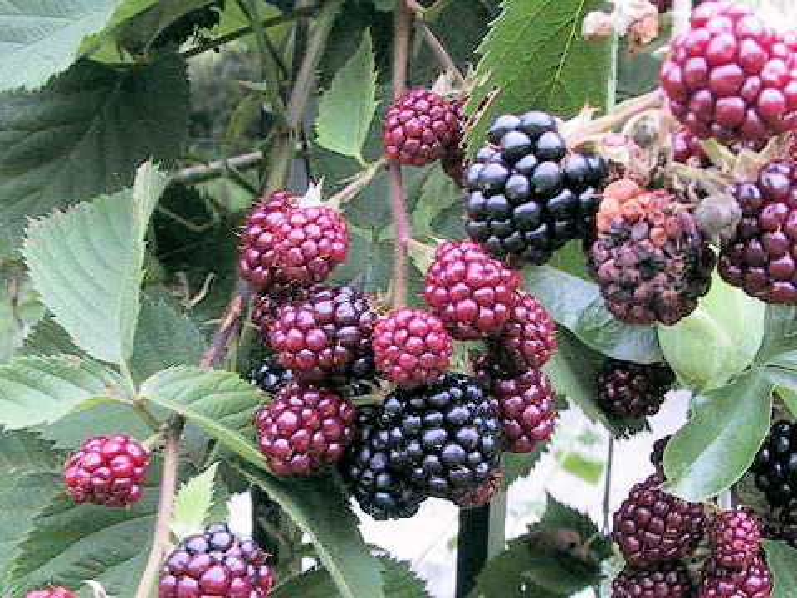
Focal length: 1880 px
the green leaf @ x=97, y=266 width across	2.3 cm
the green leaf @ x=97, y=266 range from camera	36.0 cm
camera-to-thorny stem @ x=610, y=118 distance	28.0 cm
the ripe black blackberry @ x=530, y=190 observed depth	28.6 cm
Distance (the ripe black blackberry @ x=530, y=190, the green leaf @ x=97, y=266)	10.8 cm
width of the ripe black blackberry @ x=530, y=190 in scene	2.3 cm
